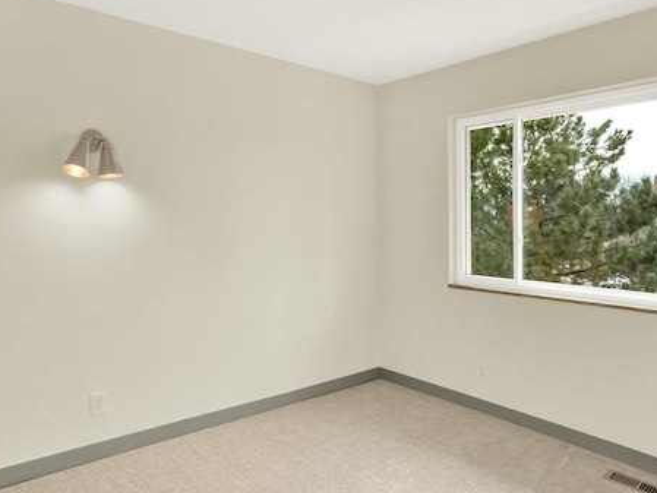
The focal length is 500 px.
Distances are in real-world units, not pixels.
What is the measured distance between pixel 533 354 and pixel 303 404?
1597 mm

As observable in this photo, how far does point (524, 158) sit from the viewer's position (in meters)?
3.40

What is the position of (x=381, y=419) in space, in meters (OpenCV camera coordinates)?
(0.35, 1.15, 3.38)

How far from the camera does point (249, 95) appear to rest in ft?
10.9

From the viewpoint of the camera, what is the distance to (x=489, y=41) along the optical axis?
3.16 metres

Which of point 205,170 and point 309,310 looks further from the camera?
point 309,310

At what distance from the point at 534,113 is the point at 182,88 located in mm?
2242

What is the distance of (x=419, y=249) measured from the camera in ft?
12.8

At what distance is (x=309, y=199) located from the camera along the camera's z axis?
12.2ft

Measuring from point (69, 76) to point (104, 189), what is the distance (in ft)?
1.99

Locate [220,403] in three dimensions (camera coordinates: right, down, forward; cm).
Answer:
(-71, 102, 325)

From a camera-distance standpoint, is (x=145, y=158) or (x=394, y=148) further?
(x=394, y=148)

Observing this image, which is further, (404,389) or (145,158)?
(404,389)

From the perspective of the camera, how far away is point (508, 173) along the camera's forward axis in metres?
3.48

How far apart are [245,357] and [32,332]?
1311mm

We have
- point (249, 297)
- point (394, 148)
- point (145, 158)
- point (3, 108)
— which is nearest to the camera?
point (3, 108)

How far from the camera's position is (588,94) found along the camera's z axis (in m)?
2.98

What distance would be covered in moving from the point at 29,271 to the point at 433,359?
9.04ft

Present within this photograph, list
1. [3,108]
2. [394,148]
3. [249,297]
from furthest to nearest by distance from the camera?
[394,148]
[249,297]
[3,108]

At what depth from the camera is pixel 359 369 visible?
4.10 m

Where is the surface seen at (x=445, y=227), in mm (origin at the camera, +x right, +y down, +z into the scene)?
(855, -140, 3707)

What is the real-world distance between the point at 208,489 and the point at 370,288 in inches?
83.6

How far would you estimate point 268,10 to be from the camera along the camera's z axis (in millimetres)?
2669
